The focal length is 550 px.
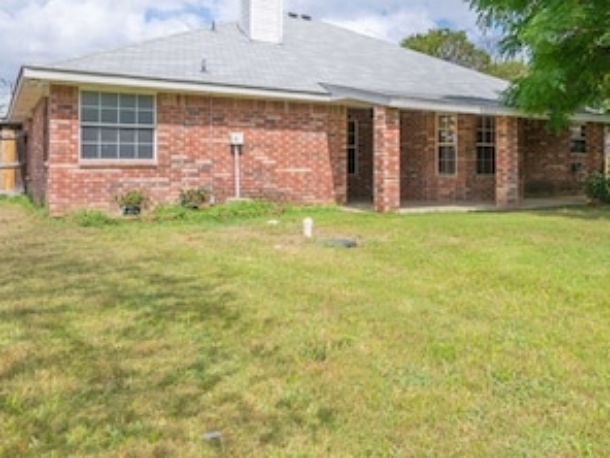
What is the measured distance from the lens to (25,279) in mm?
6732

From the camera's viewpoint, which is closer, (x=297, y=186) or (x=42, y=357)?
(x=42, y=357)

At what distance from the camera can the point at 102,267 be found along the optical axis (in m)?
7.23

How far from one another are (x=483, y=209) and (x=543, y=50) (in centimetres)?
385

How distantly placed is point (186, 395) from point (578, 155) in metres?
15.1

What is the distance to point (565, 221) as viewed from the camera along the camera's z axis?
32.2 feet

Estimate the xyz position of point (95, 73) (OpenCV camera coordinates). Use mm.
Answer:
(-3720, -2932, 10888)

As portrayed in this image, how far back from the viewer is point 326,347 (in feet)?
13.8

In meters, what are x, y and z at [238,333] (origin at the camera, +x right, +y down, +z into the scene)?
(-0.46, 0.78, 4.63)

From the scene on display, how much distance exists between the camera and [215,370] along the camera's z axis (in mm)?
3945

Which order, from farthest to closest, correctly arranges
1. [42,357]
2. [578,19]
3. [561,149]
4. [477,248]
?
[561,149] > [578,19] > [477,248] > [42,357]

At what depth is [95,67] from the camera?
1117cm

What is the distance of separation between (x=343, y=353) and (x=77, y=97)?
9.13 meters

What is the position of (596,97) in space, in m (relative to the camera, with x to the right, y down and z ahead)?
(7.23, -3.22, 12.34)

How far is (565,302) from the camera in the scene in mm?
4897

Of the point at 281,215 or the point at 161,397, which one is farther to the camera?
the point at 281,215

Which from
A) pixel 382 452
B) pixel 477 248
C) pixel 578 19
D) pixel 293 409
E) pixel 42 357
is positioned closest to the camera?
pixel 382 452

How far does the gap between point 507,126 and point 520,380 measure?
423 inches

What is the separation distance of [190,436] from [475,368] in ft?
5.76

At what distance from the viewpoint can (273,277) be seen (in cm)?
635

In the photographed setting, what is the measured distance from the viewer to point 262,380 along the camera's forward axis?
3.73 metres

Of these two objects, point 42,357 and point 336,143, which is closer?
point 42,357

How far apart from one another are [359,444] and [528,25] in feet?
33.0
